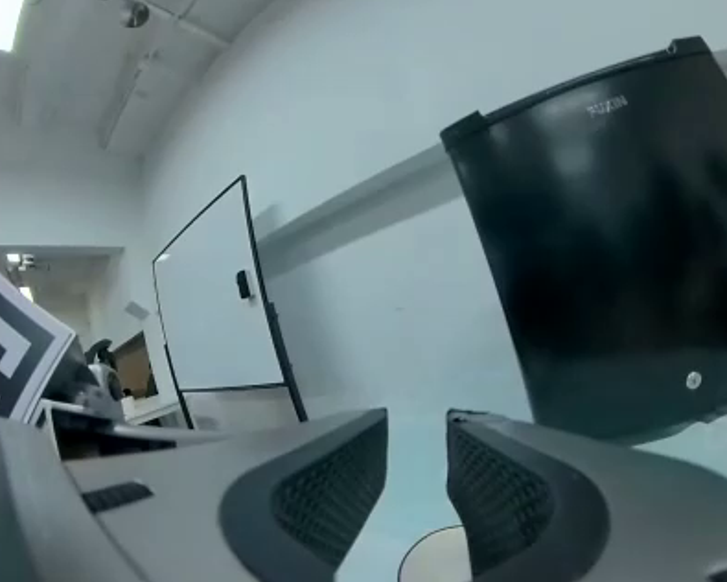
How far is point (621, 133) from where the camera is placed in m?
0.202

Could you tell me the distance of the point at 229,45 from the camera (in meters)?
1.530

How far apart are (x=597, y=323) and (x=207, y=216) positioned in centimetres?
154.6

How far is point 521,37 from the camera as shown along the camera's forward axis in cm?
61.6

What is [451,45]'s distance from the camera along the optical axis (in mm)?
751

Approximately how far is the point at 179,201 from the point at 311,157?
53.87 inches

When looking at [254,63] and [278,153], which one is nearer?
[278,153]

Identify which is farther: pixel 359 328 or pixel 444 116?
pixel 359 328

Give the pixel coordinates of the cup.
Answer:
(431, 570)

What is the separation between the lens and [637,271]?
0.707 ft

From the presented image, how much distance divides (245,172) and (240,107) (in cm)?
44.9

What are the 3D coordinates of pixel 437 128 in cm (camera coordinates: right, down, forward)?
(23.1, -54.7, 81.7)

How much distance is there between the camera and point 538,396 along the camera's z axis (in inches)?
11.79

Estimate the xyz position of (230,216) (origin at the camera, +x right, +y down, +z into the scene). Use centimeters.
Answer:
(-59.6, -32.1, 119.0)

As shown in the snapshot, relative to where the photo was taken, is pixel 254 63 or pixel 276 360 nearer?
pixel 276 360

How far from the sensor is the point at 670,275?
19.3 centimetres

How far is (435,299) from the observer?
1.033m

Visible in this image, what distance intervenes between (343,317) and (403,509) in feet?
3.411
